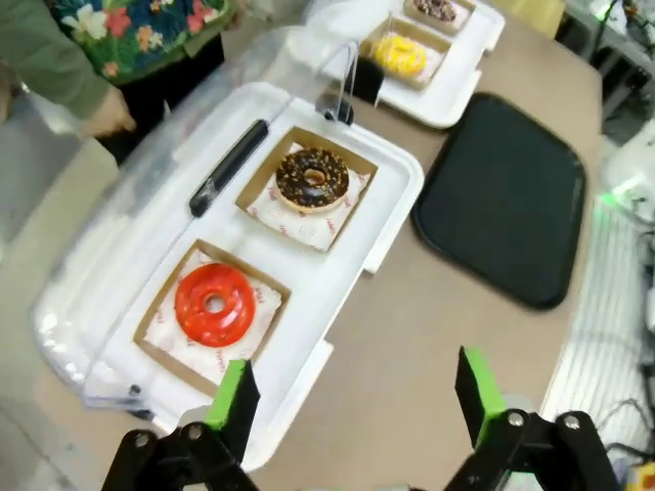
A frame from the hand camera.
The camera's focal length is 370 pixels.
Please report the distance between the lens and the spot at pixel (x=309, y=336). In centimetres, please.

Around 41.3 centimetres

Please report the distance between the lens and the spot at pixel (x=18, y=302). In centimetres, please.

Around 120.5 centimetres

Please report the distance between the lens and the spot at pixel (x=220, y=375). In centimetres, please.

Around 39.2 centimetres

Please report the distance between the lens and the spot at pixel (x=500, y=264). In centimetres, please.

Around 47.6 centimetres

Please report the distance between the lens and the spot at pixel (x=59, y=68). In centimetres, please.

Around 41.0 centimetres

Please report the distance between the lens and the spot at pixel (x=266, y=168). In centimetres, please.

Around 46.6 centimetres

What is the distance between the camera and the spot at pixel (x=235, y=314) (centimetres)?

Around 38.7 centimetres

